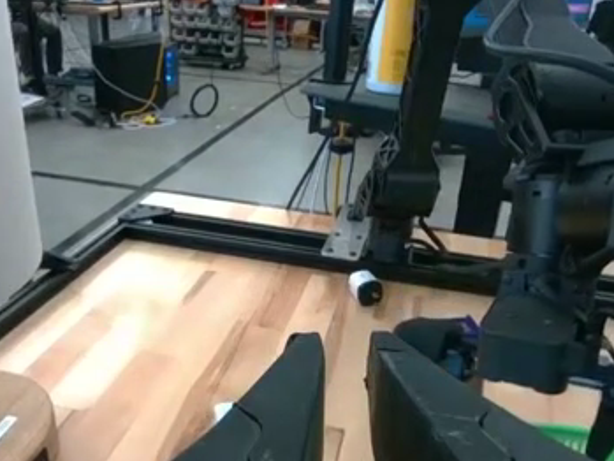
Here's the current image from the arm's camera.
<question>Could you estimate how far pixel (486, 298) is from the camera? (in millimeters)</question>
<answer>roughly 707mm</answer>
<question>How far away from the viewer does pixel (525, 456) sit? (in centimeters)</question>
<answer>roughly 6.1cm</answer>
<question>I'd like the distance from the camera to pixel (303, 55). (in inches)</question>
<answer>roughly 235.7in</answer>
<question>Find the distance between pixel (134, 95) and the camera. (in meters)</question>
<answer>roughly 4.535m</answer>
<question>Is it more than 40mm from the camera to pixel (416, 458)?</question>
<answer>yes</answer>
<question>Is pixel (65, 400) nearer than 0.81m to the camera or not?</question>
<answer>yes</answer>
